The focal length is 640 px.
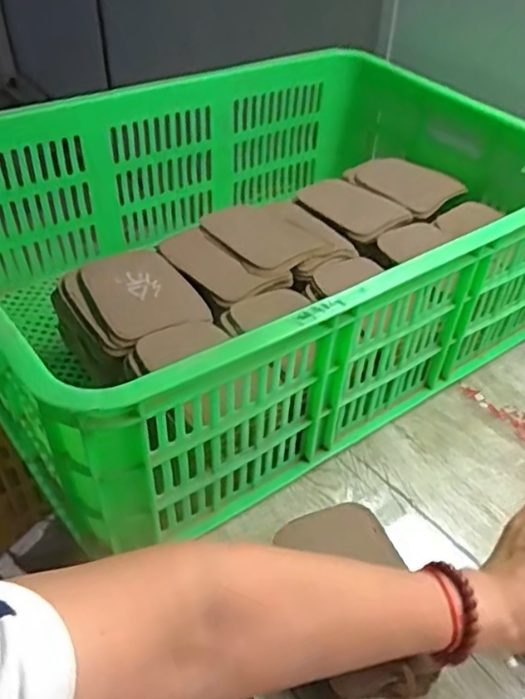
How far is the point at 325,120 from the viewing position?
93.4cm

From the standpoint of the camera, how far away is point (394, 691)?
16.63 inches

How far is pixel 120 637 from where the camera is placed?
247 millimetres

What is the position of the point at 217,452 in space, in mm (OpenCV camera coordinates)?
(-34, 80, 484)

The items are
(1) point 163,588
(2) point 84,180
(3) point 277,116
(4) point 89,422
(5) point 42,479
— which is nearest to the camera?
(1) point 163,588

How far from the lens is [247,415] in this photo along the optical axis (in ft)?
1.54

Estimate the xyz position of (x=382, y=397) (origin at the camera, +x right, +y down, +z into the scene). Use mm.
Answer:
(119, 48, 625)

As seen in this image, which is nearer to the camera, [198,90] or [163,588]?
[163,588]

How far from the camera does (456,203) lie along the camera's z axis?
785 millimetres

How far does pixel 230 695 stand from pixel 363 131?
79.5 centimetres

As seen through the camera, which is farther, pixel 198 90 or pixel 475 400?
pixel 198 90

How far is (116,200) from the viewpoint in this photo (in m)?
0.81

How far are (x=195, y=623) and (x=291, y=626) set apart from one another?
0.164ft

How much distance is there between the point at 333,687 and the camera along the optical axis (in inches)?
16.38

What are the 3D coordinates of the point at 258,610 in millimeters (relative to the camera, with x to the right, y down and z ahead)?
(-2, 123, 291)

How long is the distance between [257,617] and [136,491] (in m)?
0.18

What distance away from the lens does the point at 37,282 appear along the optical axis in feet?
2.55

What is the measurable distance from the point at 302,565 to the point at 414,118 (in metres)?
0.67

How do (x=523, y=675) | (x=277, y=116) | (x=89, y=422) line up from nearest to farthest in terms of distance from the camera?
(x=89, y=422), (x=523, y=675), (x=277, y=116)

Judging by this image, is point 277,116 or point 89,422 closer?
point 89,422

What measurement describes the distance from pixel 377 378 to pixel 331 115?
498mm

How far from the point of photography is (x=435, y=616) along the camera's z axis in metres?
0.34

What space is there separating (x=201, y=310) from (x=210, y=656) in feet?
1.15
